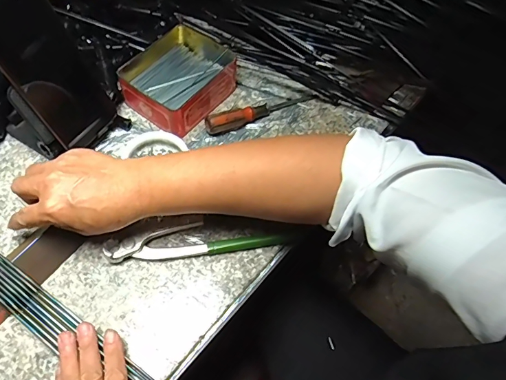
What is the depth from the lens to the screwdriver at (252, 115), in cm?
47.7
